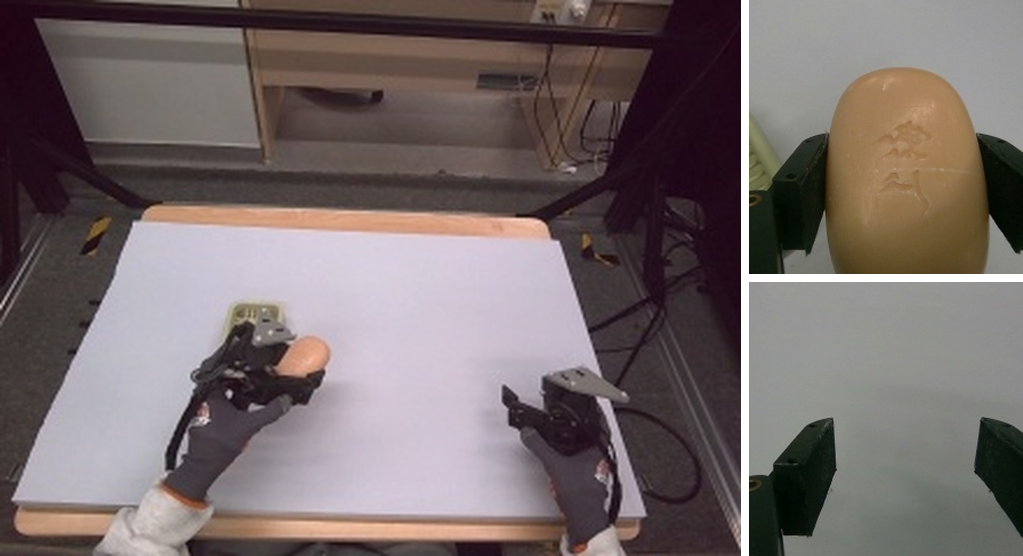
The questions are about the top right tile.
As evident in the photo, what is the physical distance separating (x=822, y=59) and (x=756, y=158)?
0.118m

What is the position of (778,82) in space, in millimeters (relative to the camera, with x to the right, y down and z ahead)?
(-99, -50, 222)

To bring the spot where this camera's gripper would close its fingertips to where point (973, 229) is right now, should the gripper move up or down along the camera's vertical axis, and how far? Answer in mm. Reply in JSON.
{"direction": "down", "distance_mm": 19}

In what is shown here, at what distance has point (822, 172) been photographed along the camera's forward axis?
80mm

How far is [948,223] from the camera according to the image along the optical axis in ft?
0.224

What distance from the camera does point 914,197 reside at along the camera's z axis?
6.8 centimetres

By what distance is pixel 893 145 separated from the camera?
0.239ft

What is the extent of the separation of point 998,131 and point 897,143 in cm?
16.4

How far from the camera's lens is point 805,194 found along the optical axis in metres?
0.067

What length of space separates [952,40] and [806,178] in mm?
243

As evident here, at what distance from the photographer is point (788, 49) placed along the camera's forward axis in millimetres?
243

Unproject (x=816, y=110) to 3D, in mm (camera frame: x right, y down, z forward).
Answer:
(-59, -23, 210)

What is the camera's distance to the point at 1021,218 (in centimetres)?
7.0

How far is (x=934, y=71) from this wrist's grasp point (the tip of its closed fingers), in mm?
149

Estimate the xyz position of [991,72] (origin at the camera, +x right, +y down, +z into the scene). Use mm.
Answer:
(102, -62, 243)

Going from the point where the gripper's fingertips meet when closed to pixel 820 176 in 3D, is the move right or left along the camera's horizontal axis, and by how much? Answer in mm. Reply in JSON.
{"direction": "left", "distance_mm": 26}

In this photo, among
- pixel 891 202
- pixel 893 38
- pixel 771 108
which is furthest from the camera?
pixel 893 38

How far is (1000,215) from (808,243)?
59 mm

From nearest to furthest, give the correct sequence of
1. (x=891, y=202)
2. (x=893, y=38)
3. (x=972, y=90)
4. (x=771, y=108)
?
(x=891, y=202), (x=771, y=108), (x=972, y=90), (x=893, y=38)

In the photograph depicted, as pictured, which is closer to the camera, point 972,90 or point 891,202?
point 891,202

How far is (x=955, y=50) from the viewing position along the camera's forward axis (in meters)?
0.255

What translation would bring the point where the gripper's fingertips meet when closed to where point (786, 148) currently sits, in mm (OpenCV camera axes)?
(-83, 2, 77)

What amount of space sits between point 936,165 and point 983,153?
25 mm

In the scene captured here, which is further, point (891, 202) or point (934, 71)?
point (934, 71)

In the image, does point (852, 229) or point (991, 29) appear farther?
point (991, 29)

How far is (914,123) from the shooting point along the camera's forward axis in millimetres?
76

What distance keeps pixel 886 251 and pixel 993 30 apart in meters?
0.282
